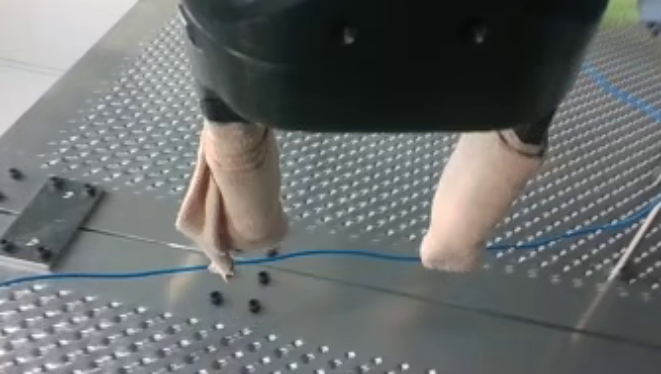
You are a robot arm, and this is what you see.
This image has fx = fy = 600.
Q1. What is the direct line distance between the slim post seen at column 632, row 248 and the spot at pixel column 293, row 355? Give it in inches. Roughly is fine.
A1. roughly 12 in

Q2. Next, the distance between the spot at pixel column 22, row 16 and the spot at pixel column 240, row 264. Give it in inches. Roughly is fine.
A2. roughly 62 in

Q3. Is the spot at pixel column 38, row 22 more in the foreground than the spot at pixel column 86, row 143? Return a boolean.
A3. false

